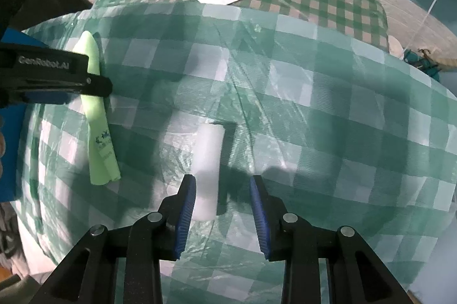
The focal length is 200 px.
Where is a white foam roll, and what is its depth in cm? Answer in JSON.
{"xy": [204, 162], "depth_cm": 13.8}
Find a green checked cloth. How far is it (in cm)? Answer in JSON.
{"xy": [347, 133], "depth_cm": 12.7}
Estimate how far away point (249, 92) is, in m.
0.143
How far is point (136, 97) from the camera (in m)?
0.160
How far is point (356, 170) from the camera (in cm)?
12.3
